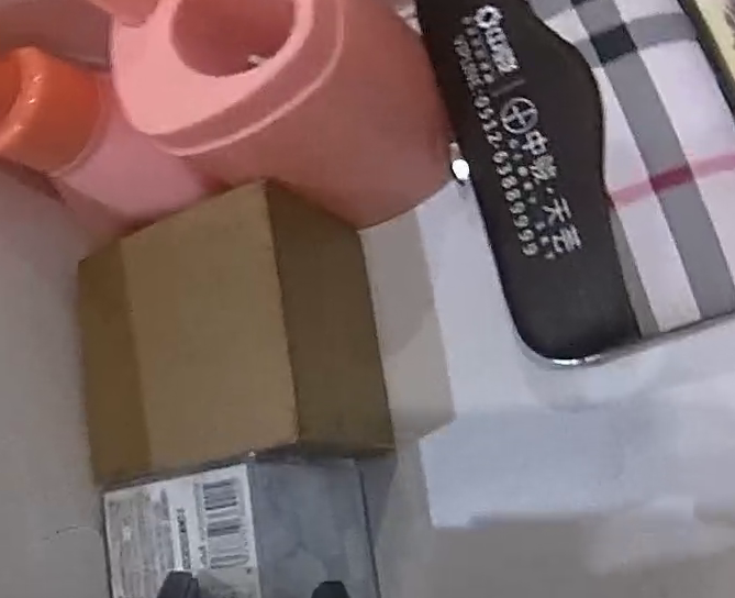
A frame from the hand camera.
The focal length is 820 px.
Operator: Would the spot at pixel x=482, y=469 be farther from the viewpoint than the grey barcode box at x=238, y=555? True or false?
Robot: true
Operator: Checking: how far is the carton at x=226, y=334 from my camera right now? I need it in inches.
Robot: The carton at x=226, y=334 sits about 6.3 in away.
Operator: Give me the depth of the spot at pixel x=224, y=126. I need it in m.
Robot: 0.146 m, roughly.
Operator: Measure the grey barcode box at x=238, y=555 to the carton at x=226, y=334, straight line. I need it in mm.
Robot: I'd say 43 mm.
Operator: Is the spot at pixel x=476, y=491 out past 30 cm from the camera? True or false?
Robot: false
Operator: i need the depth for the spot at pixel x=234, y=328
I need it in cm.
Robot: I'd say 16.0 cm.
